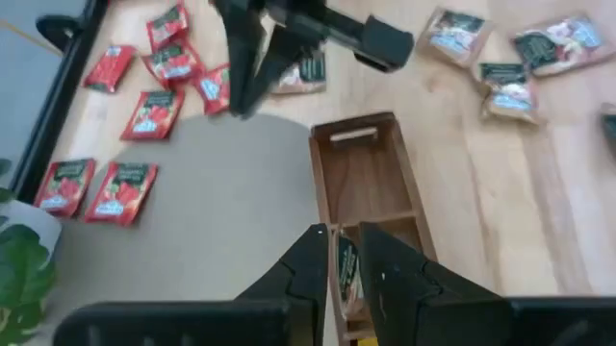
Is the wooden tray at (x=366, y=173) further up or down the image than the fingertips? up
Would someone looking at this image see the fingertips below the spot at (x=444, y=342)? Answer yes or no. no
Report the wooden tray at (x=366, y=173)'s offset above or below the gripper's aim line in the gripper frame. down: 4.5 cm
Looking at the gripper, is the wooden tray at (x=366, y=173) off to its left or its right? right
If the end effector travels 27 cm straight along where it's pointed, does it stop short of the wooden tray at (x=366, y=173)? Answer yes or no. no
